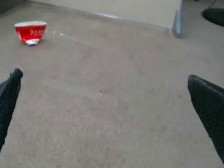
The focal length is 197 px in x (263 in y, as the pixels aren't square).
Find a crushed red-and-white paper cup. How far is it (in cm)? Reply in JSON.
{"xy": [30, 32], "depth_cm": 98.9}
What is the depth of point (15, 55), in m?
0.916
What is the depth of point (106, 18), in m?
1.430
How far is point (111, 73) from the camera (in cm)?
86.4
